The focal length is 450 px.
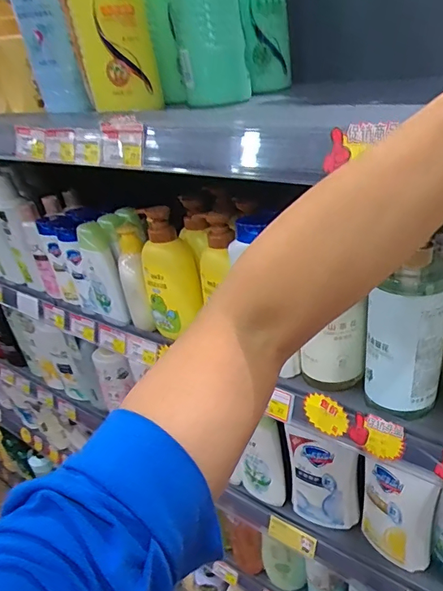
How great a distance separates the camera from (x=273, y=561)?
83.5 centimetres

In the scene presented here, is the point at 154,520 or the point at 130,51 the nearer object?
the point at 154,520

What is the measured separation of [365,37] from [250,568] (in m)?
1.016

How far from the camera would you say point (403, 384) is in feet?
1.473

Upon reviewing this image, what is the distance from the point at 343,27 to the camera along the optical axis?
2.233 ft

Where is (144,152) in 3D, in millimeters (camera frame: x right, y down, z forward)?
(-79, -149, 526)

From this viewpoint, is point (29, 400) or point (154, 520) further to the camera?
point (29, 400)

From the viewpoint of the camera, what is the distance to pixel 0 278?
1.033 m

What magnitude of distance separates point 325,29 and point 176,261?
397 mm

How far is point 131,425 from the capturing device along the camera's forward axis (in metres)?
0.219

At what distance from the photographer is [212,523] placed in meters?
0.216

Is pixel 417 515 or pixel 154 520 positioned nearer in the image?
pixel 154 520

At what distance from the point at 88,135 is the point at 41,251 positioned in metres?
0.341

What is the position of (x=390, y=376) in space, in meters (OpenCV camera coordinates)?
(0.179, 0.088, 0.454)

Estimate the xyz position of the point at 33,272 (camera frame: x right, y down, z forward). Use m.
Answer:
(-0.346, -0.033, 0.913)

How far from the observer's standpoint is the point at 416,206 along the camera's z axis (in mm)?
232

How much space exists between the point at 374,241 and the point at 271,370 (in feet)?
0.296

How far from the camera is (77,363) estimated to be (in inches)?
40.12

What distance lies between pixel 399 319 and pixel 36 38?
55.1cm

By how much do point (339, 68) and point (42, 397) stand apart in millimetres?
984

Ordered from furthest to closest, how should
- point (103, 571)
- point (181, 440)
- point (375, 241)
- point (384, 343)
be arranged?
1. point (384, 343)
2. point (375, 241)
3. point (181, 440)
4. point (103, 571)

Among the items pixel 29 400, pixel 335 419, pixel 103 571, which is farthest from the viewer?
pixel 29 400

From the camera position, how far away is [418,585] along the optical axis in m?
0.597
